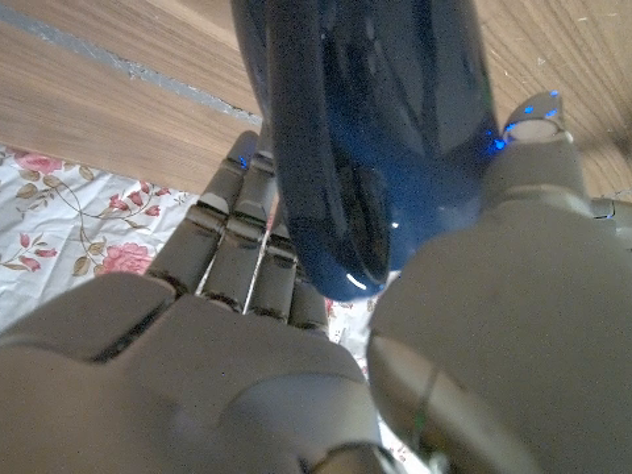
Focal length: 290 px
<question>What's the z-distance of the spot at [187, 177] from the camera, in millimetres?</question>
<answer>473 mm</answer>
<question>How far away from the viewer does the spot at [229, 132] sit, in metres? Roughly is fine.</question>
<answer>0.36 m</answer>
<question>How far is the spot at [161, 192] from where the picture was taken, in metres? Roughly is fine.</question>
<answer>0.50 m</answer>
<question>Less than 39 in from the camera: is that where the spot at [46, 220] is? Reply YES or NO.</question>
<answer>YES</answer>
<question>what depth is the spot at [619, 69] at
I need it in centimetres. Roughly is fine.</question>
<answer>28 cm</answer>
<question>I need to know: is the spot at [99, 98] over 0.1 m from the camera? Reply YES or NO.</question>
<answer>YES</answer>
